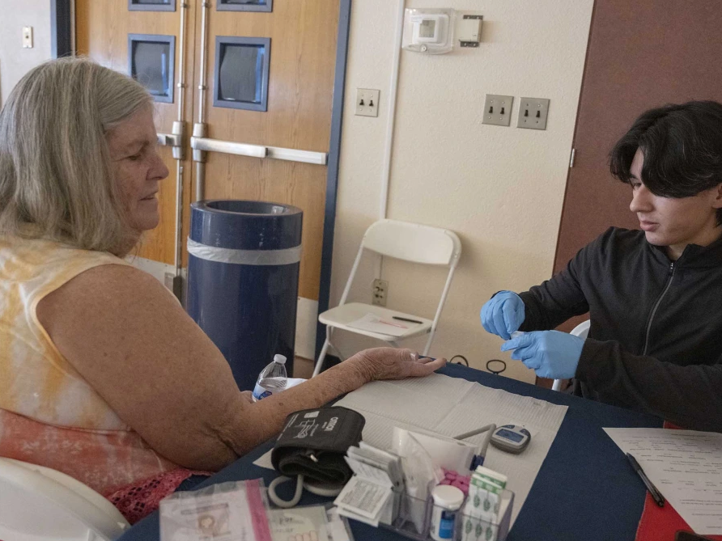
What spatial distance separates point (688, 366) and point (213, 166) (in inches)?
112

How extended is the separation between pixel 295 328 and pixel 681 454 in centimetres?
198

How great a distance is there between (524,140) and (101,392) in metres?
2.03

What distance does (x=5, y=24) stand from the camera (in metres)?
4.03

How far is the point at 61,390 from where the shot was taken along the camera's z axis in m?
0.90

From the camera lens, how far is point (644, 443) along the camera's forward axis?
105 cm

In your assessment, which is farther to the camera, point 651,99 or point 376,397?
point 651,99

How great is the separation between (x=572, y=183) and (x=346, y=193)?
1.09 m

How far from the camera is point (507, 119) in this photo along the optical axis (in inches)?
98.8

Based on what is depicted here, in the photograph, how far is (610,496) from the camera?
879mm

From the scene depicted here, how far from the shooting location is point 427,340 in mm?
2831

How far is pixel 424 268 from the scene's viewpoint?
9.27 ft

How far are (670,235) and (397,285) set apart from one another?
167cm

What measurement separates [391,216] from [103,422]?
6.80 ft

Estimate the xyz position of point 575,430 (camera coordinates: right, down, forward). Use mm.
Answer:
(386, 287, 1076)

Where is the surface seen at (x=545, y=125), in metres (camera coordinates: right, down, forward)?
(0.75, -0.59, 2.43)

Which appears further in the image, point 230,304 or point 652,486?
point 230,304

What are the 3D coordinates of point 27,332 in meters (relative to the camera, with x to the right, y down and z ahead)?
(-0.48, 0.09, 0.90)

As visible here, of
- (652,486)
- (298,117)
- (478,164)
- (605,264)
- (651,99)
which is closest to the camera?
(652,486)

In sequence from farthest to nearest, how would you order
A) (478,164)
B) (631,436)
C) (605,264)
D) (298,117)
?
1. (298,117)
2. (478,164)
3. (605,264)
4. (631,436)

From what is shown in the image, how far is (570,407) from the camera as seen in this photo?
1.18 m

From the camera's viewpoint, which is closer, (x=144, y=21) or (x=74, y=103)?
(x=74, y=103)

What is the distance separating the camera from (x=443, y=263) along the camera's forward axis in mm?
2667
